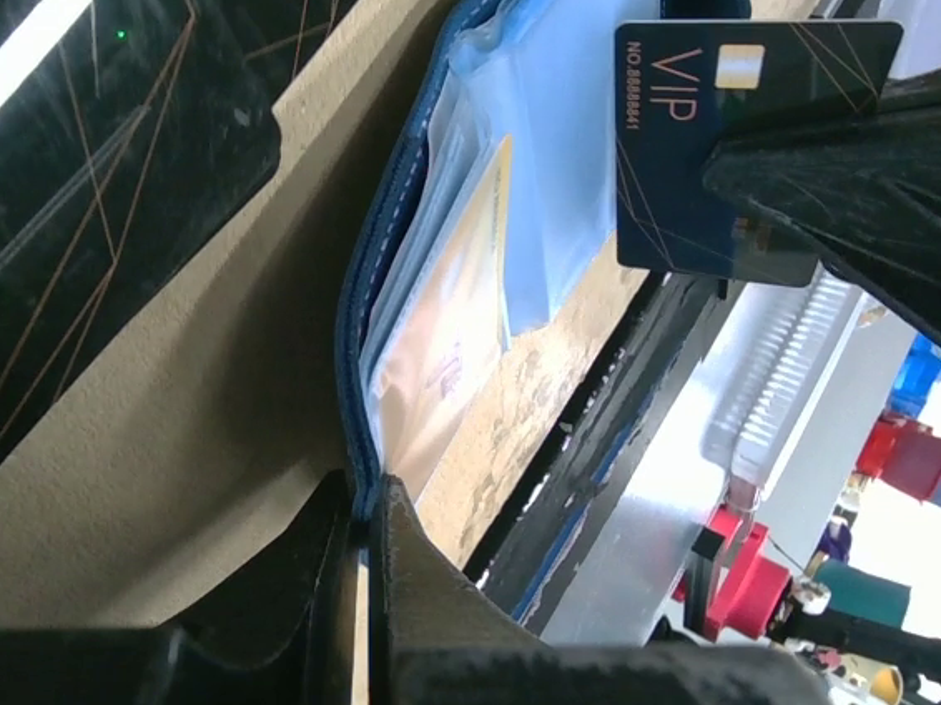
Compared with the jaws, the black VIP card seen at (717, 78) is off to the right.
The gripper's remaining advance to be level with the black VIP card seen at (717, 78) is 76 mm.
